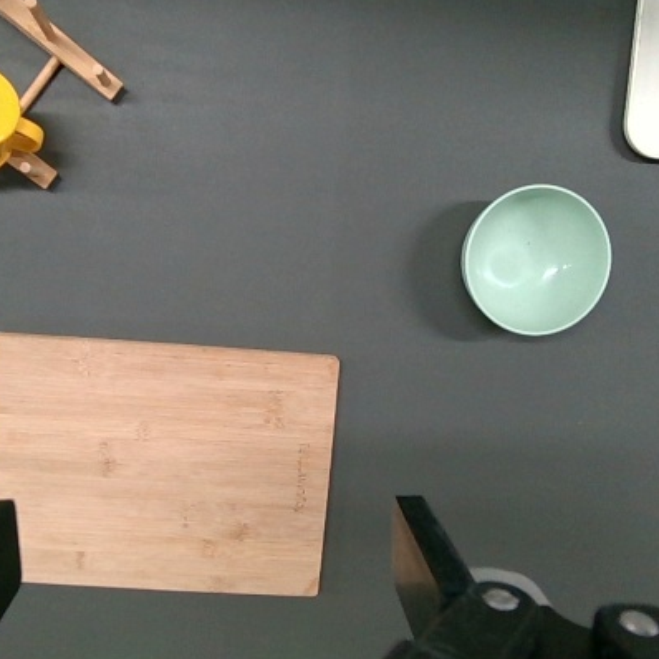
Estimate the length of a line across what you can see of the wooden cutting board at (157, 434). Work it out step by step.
True size ≈ 24.0 cm
Opposite edges: (147, 588), (163, 345)
Size in the image = sqrt((163 - 147)^2 + (588 - 345)^2) = 244 px
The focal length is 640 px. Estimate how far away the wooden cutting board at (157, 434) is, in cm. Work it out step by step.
Depth = focal length * true size / size in the image = 640 * 24.0 / 244 = 63.0 cm
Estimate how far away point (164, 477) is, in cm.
61.5
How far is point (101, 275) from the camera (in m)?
0.608
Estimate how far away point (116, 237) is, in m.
0.606
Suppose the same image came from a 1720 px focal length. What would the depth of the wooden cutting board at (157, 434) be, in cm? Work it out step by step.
Depth = focal length * true size / size in the image = 1720 * 24.0 / 244 = 169.2 cm
